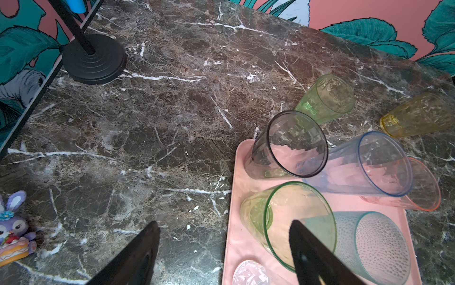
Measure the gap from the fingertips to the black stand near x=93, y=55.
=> 403mm
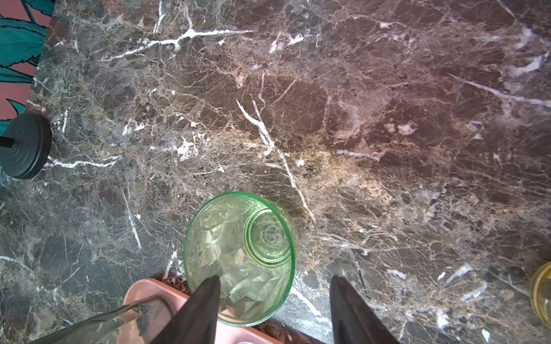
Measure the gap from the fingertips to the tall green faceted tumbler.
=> 130mm
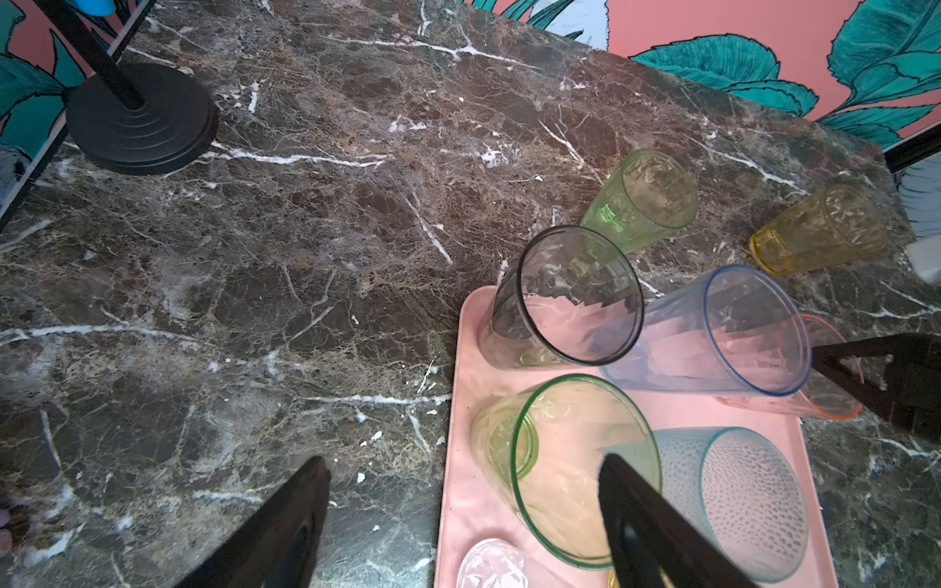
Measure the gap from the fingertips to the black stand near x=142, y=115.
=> 408mm
